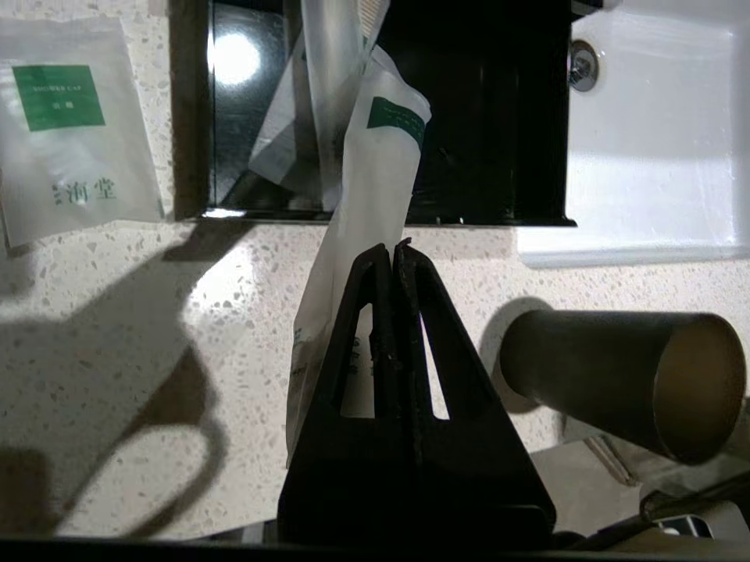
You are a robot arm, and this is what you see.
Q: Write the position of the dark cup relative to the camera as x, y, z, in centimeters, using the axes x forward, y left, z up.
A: (25.7, -13.8, -4.4)
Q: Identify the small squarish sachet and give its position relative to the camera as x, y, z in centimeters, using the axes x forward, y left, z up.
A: (21.3, 12.3, 7.1)
